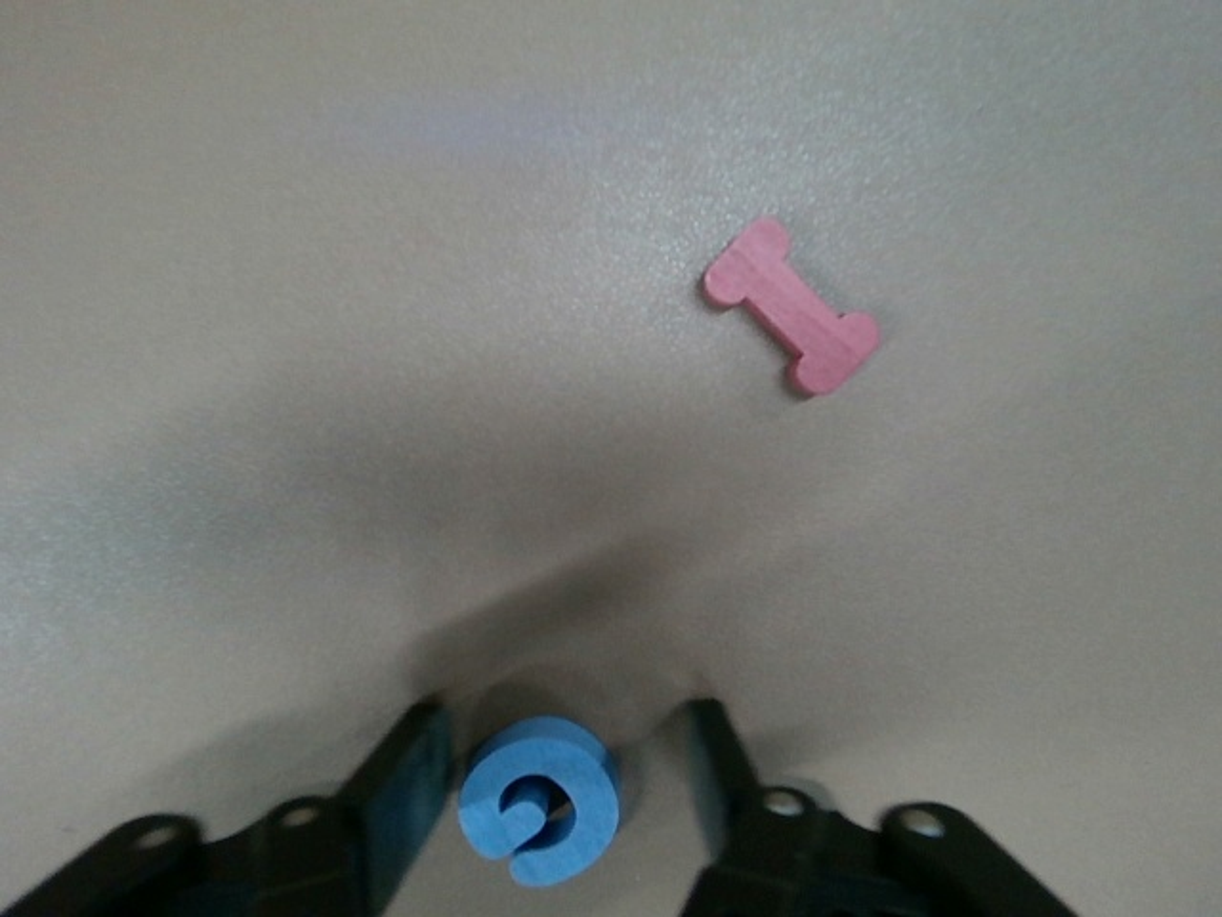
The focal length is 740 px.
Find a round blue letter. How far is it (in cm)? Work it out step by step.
Pixel: (539, 797)
Opposite edges: (477, 751), (608, 847)
Apparent size = sqrt((608 - 477)^2 + (847 - 751)^2) = 162 px
True size: about 3.1 cm
Depth = focal length * true size / apparent size = 740 * 3.1 / 162 = 14.2 cm
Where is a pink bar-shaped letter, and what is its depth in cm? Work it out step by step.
Pixel: (791, 331)
Opposite edges: (726, 246), (853, 373)
Apparent size = sqrt((853 - 726)^2 + (373 - 246)^2) = 180 px
True size: about 3.3 cm
Depth = focal length * true size / apparent size = 740 * 3.3 / 180 = 13.6 cm
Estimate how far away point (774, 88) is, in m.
0.13
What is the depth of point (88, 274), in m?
0.13
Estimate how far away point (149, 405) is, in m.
0.14
